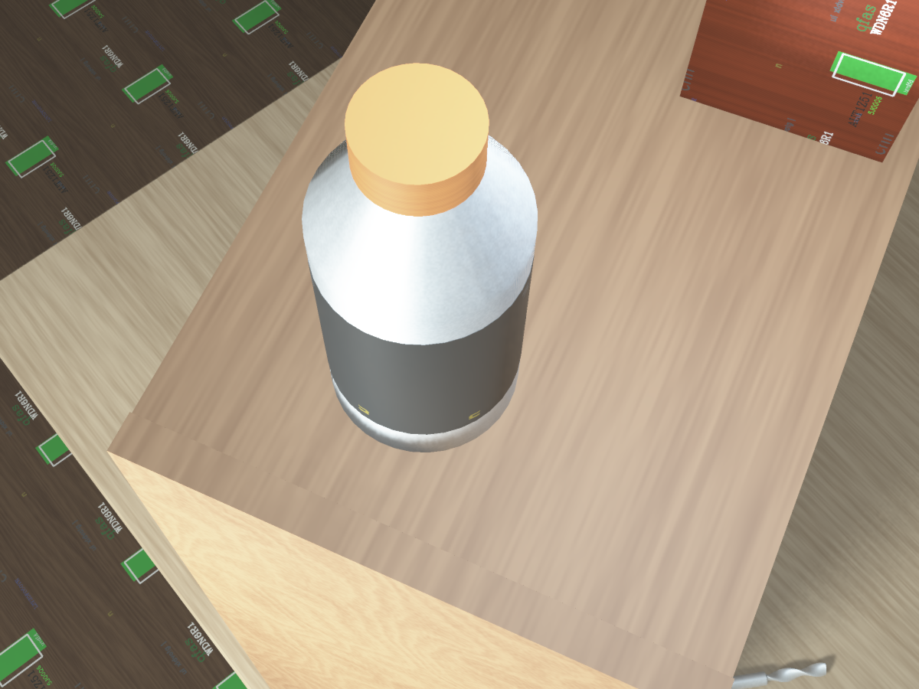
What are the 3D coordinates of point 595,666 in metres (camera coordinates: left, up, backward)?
(-0.036, -0.086, -0.354)

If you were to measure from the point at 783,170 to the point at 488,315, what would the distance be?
0.15 meters

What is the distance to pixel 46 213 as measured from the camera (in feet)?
7.07

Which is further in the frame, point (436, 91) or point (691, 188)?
point (691, 188)

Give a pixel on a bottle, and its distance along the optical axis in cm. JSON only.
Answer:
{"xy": [421, 260], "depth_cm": 29.0}

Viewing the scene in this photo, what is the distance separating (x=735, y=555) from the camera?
0.37 m

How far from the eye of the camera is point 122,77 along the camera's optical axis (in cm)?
226.6

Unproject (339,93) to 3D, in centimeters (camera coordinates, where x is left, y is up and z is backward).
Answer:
(3.9, 8.2, -43.0)

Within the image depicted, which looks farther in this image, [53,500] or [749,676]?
[53,500]

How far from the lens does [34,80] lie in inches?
89.04

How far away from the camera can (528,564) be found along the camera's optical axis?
36.6cm

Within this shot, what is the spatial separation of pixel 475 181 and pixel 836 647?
2.491ft

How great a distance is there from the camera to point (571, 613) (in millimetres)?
360

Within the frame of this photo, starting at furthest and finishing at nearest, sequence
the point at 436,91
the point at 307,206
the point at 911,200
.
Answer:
the point at 911,200
the point at 307,206
the point at 436,91

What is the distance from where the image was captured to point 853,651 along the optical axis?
94.5 cm

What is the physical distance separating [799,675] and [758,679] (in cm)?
3.1

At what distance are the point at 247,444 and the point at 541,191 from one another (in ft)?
0.40

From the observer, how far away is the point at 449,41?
438 mm
